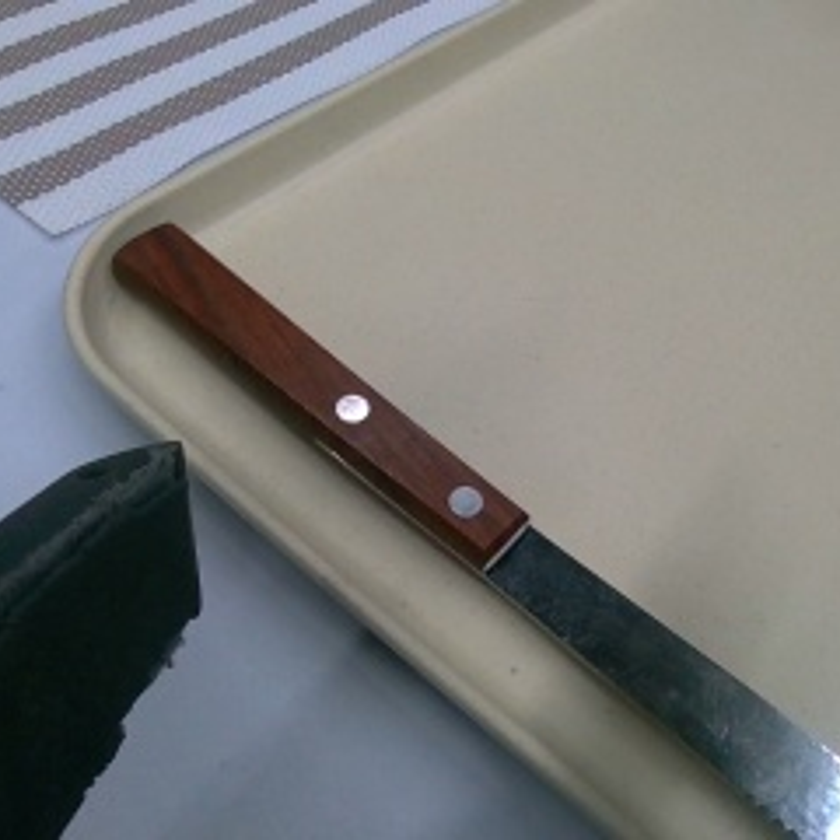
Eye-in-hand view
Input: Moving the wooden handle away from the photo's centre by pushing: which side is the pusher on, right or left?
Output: Right.
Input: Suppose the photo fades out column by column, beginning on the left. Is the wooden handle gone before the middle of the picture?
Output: Yes.
